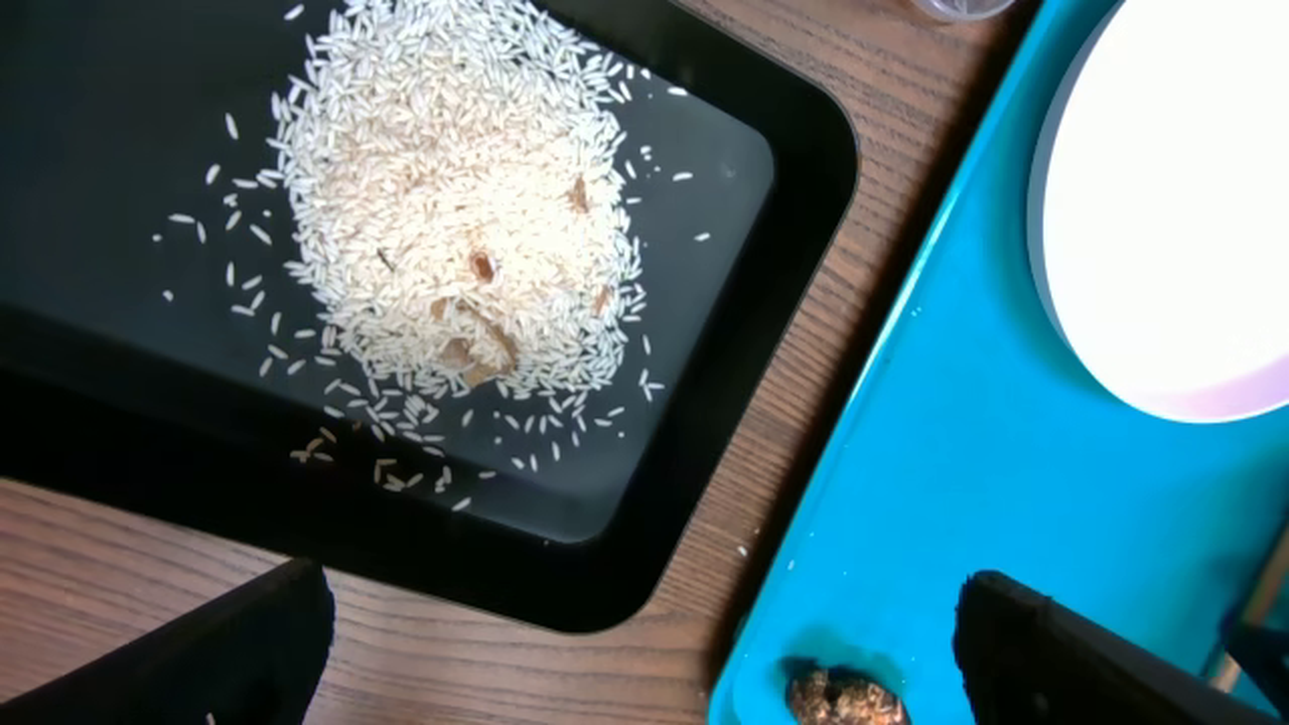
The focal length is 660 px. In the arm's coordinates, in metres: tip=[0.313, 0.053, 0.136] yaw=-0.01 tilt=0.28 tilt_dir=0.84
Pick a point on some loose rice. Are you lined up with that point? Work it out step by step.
Loose rice: pixel (454, 240)
Going straight down, the gripper lands at: (570, 363)
Offset right in the image: about -0.036 m
Offset up in the image: about 0.043 m
Image right, in the arm's axes = (cos(yaw), sin(yaw)) = (cos(-0.01), sin(-0.01)) = (1.000, -0.010)
Image up, in the arm's axes = (-sin(yaw), cos(yaw)) = (0.010, 1.000)
Move = offset right * image right + offset up * image up = -0.036 * (1.000, -0.010) + 0.043 * (0.010, 1.000) = (-0.036, 0.043) m
New position = tip + move = (0.313, 0.053) + (-0.036, 0.043) = (0.277, 0.096) m
Length of the move = sqrt((-0.036)^2 + 0.043^2) = 0.056 m
Lined up (within 0.02 m)? 0.056 >= 0.02, so no
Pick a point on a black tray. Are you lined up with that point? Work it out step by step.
Black tray: pixel (121, 121)
Going straight down, the gripper lands at: (570, 363)
Offset right in the image: about -0.128 m
Offset up in the image: about 0.077 m
Image right, in the arm's axes = (cos(yaw), sin(yaw)) = (cos(-0.01), sin(-0.01)) = (1.000, -0.010)
Image up, in the arm's axes = (-sin(yaw), cos(yaw)) = (0.010, 1.000)
Move = offset right * image right + offset up * image up = -0.128 * (1.000, -0.010) + 0.077 * (0.010, 1.000) = (-0.127, 0.078) m
New position = tip + move = (0.313, 0.053) + (-0.127, 0.078) = (0.186, 0.131) m
Length of the move = sqrt((-0.127)^2 + 0.078^2) = 0.149 m
Lined up (within 0.02 m)? 0.149 >= 0.02, so no
